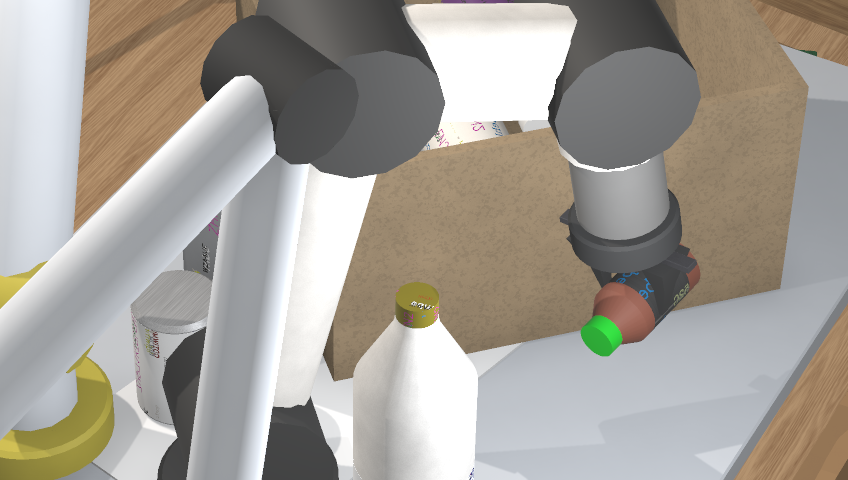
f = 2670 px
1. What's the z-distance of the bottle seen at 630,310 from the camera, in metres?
2.03 m
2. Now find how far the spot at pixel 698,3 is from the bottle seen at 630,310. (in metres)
0.40 m
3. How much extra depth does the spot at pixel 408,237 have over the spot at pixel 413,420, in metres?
0.28 m
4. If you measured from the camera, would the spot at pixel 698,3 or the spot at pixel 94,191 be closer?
the spot at pixel 698,3
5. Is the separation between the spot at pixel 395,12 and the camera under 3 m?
yes
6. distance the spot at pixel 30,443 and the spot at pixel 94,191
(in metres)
1.72 m
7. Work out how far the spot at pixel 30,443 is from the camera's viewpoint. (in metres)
2.09 m
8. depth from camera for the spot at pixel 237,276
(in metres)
1.55 m
